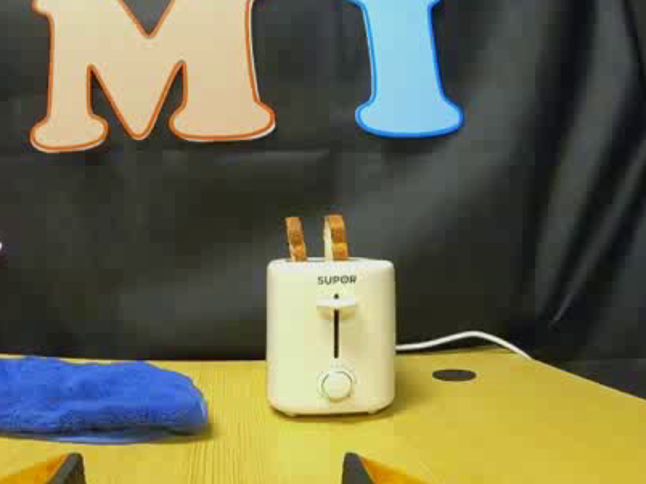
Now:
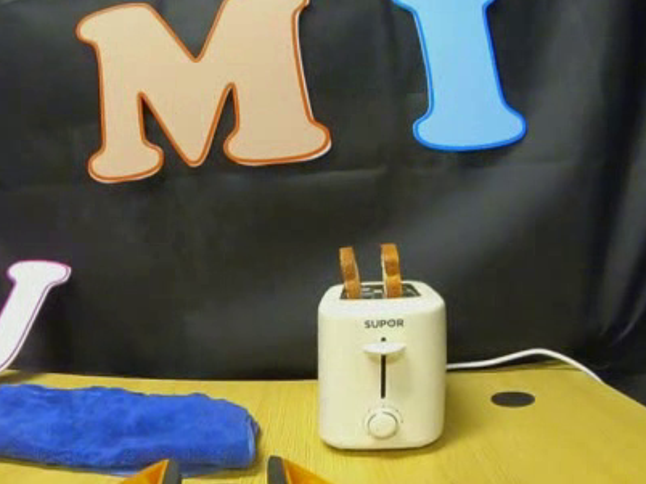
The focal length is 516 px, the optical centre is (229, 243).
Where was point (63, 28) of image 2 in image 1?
[19, 0]
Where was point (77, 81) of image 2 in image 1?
[27, 52]
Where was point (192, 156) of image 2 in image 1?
[136, 130]
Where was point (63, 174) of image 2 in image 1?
[2, 145]
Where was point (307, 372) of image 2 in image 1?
[243, 349]
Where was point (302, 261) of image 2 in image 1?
[236, 243]
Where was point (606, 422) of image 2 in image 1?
[558, 393]
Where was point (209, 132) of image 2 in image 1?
[156, 107]
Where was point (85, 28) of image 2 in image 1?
[42, 0]
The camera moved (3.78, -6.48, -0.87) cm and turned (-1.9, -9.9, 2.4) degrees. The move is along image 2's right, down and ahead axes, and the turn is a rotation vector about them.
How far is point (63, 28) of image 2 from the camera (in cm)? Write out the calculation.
Match in image 1: (19, 0)
Lens distortion: too large to triangulate
Depth ~ 82.8 cm
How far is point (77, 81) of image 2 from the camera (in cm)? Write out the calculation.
Match in image 1: (27, 52)
Lens distortion: too large to triangulate
Depth ~ 82.6 cm
